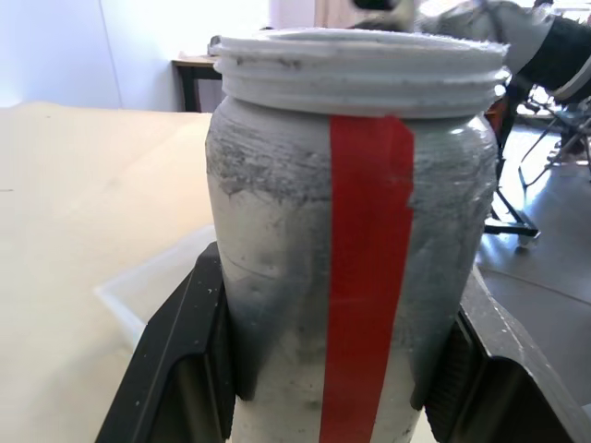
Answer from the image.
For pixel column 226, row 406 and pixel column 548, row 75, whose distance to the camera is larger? Pixel column 548, row 75 is further.
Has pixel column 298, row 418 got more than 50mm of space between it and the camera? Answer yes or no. yes
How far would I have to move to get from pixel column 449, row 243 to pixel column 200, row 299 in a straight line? It's about 44mm.
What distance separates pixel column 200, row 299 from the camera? I'd estimate 67mm.
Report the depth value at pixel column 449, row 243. 56mm from the camera.
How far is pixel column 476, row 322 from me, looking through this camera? Maybe 61mm.
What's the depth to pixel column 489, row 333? 59mm or so.
